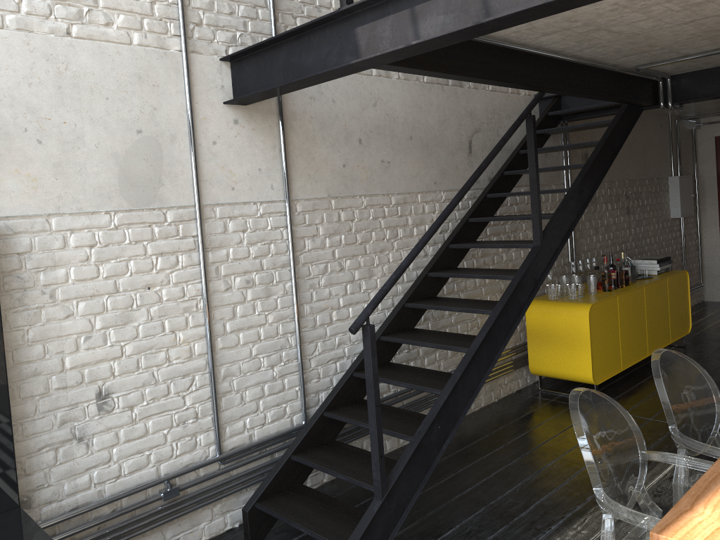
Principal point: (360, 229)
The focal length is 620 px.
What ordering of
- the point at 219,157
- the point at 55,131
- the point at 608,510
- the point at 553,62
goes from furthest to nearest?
the point at 553,62, the point at 219,157, the point at 55,131, the point at 608,510

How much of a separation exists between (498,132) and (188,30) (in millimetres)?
2803

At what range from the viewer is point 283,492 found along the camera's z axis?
3.24 meters

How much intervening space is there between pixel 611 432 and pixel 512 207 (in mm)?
3220

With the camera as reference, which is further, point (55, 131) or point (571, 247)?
point (571, 247)

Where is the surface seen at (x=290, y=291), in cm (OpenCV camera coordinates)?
(-40, 36, 361)

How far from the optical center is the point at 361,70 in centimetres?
274

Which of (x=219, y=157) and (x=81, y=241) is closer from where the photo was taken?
(x=81, y=241)

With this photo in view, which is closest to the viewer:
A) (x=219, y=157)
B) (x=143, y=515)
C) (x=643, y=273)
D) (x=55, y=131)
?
(x=55, y=131)

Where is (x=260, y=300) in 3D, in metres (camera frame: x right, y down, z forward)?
(-0.55, 0.40, 3.46)

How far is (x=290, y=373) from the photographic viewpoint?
11.8 feet

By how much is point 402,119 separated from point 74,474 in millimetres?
2873

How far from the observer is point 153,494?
3008mm

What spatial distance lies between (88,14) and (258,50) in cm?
79

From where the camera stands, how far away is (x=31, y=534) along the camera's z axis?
7.47 feet

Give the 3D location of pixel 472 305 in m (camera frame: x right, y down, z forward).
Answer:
(0.67, 0.45, 3.70)

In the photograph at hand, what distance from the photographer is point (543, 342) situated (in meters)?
5.05

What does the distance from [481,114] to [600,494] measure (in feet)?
11.4

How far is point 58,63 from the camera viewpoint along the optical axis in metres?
2.74

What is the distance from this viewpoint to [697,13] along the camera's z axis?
9.96 ft

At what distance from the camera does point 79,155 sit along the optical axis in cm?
280

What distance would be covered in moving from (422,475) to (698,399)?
1.27 m

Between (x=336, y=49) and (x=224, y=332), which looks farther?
(x=224, y=332)
